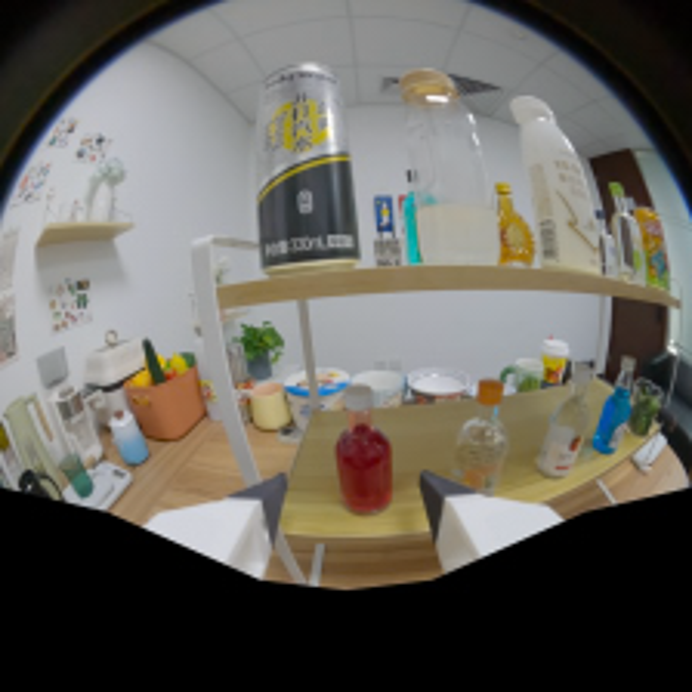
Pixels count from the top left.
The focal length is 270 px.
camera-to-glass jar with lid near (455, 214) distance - 115 mm
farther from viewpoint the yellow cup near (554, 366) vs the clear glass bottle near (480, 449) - the yellow cup
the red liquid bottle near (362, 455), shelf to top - 98 mm
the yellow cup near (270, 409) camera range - 567 mm
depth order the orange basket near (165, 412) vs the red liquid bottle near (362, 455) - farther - the orange basket
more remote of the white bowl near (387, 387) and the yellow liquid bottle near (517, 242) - the white bowl
